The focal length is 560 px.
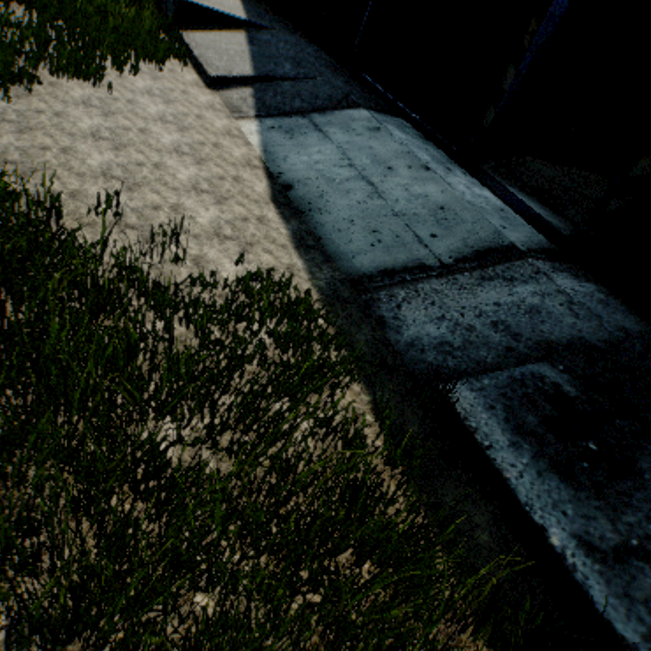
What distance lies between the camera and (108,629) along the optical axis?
244 cm

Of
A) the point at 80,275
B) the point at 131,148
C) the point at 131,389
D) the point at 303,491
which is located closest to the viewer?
the point at 131,389

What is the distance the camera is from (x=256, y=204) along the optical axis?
22.3 feet

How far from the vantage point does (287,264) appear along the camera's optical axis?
19.4ft

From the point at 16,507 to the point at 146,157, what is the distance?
4927mm

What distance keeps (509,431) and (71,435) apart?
10.7ft

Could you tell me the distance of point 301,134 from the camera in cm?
879

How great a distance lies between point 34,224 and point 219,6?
33.9 feet

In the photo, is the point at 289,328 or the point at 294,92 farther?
the point at 294,92

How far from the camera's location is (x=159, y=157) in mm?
6889

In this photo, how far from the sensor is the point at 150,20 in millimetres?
10494

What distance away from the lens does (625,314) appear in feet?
20.9

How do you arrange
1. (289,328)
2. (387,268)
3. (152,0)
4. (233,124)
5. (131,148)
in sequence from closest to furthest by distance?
1. (289,328)
2. (387,268)
3. (131,148)
4. (233,124)
5. (152,0)

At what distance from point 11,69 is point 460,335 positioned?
249 inches

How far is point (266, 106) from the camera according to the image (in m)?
9.52

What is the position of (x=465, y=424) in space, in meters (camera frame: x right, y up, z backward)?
(1.12, -0.80, -4.50)

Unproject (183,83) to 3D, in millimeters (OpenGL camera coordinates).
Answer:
(-2373, 4031, -9574)

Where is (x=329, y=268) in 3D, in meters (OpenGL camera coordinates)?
(0.05, 0.61, -6.20)

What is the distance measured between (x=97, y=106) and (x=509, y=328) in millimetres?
5905

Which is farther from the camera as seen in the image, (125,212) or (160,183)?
(160,183)

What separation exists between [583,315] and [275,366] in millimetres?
3600

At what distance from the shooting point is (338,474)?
134 inches

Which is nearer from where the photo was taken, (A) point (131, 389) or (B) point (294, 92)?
(A) point (131, 389)
